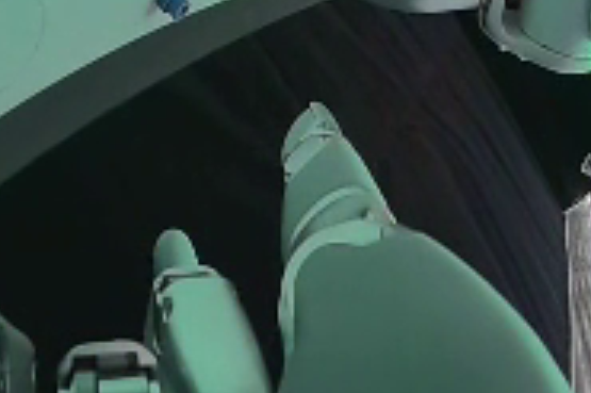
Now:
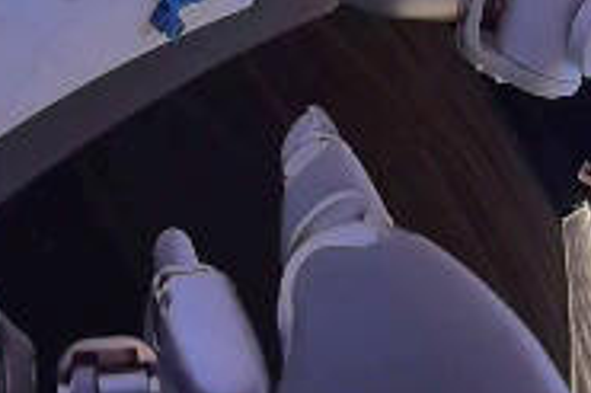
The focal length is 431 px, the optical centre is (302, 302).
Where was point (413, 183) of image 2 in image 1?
[416, 171]
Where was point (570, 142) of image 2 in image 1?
[573, 134]
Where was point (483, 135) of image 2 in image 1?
[487, 125]
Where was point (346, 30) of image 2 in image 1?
[350, 15]
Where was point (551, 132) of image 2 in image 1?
[554, 124]
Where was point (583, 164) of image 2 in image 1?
[586, 157]
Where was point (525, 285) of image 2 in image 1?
[527, 278]
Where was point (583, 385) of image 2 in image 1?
[582, 379]
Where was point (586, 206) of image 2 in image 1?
[588, 199]
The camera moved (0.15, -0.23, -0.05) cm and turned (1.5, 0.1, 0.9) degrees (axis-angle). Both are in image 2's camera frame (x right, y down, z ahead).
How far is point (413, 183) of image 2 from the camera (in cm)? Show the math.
Match in image 1: (416, 171)
Lens distortion: too large to triangulate
Estimated depth: about 144.7 cm
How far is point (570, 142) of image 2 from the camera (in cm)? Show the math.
Match in image 1: (573, 134)
Lens distortion: too large to triangulate
Estimated depth: about 228.1 cm
